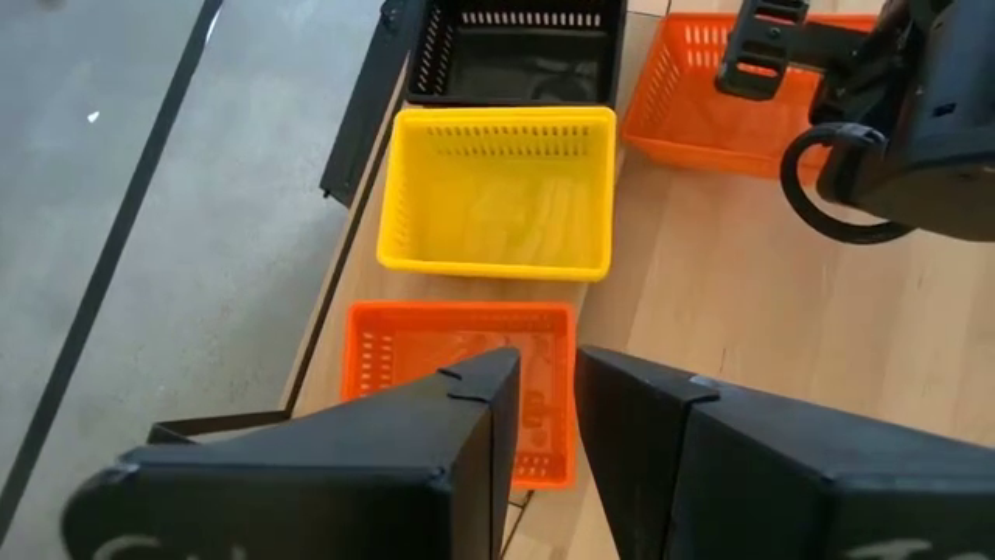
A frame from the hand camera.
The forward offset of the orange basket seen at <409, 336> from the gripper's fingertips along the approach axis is 24 centimetres.
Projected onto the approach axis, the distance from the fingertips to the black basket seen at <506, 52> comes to 38 centimetres.
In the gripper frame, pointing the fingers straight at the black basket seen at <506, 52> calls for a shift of 1 centimetre to the left and 10 centimetres up.
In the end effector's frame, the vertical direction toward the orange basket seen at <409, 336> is down.
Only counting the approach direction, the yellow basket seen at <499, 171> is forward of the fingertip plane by 31 centimetres.
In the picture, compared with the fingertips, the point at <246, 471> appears lower.
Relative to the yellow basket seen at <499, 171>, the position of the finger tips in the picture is lower.
